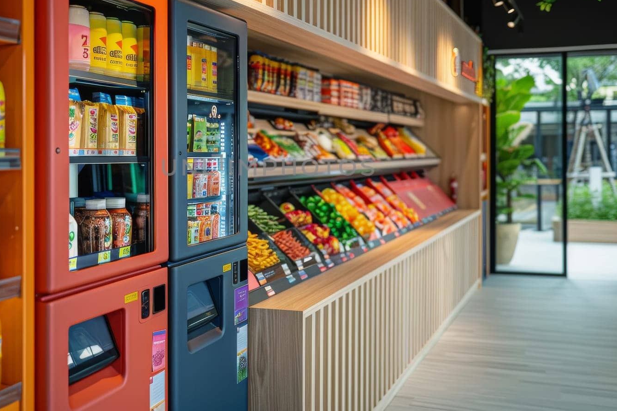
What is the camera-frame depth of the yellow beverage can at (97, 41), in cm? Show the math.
Opposite edges: (97, 12), (99, 72)
Physical size across the line of sight ~ 19.0 cm
Apparent size = sqrt((99 - 97)**2 + (72 - 12)**2) = 60 px
Focal length ~ 670 px
Distance from the camera = focal length * physical size / apparent size = 670 * 19.0 / 60 = 212.2 cm
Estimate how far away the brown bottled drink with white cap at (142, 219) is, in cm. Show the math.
Opposite edges: (142, 193), (140, 252)
Physical size across the line of sight ~ 20.0 cm
Apparent size = sqrt((142 - 140)**2 + (252 - 193)**2) = 59 px
Distance from the camera = focal length * physical size / apparent size = 670 * 20.0 / 59 = 227.1 cm
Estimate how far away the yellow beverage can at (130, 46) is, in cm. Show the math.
Opposite edges: (129, 21), (131, 78)
Physical size across the line of sight ~ 19.0 cm
Apparent size = sqrt((131 - 129)**2 + (78 - 21)**2) = 57 px
Distance from the camera = focal length * physical size / apparent size = 670 * 19.0 / 57 = 223.3 cm
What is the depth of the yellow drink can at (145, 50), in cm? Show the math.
Opposite edges: (144, 25), (144, 81)
Physical size across the line of sight ~ 18.7 cm
Apparent size = 81 - 25 = 56 px
Distance from the camera = focal length * physical size / apparent size = 670 * 18.7 / 56 = 223.7 cm
